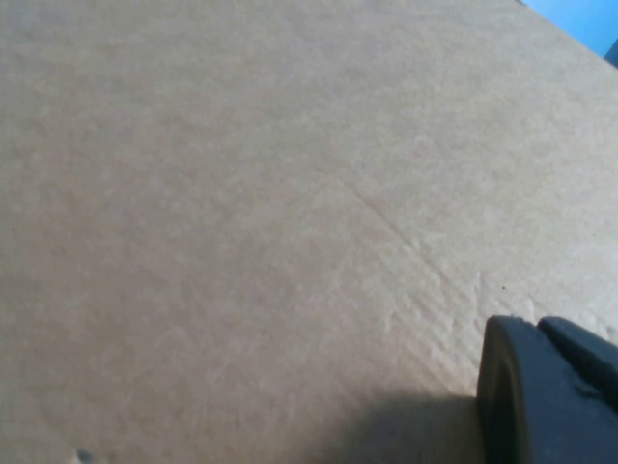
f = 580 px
Give me the depth of the spot at (435, 399).
[1] 68 mm
[2] 229 mm
[3] 422 mm
[4] 125 mm
4
Compute the depth of the spot at (613, 446) in camera coordinates.
[1] 73 mm
[2] 36 mm
1
what is distance of the spot at (219, 284) to the camera
[1] 87 mm
[2] 129 mm
2
